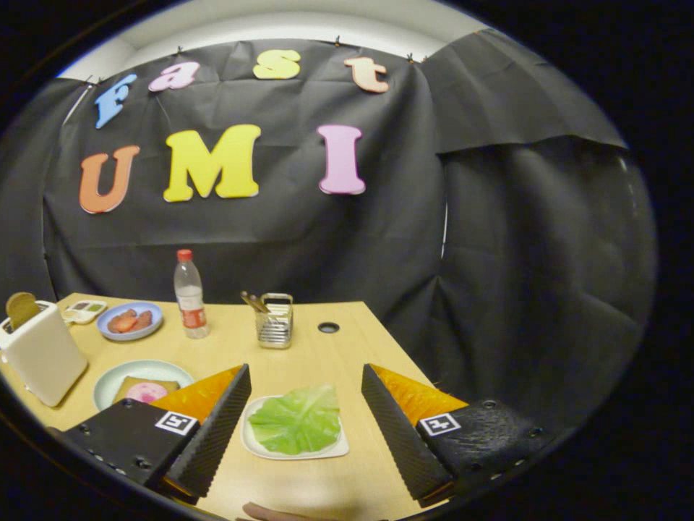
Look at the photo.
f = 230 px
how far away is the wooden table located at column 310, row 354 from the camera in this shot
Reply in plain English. 47.1 centimeters from the camera.
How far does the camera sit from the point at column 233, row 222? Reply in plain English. The point at column 233, row 222 sits about 74.4 centimeters away.
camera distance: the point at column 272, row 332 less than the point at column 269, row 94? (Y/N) Y
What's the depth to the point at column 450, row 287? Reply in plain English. Roughly 88.3 centimeters.
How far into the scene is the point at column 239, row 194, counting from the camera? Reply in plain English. Its depth is about 73.2 centimeters.
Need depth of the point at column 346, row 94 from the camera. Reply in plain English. Roughly 72.1 centimeters.
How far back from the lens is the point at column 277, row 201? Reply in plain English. Its depth is about 77.5 centimeters.
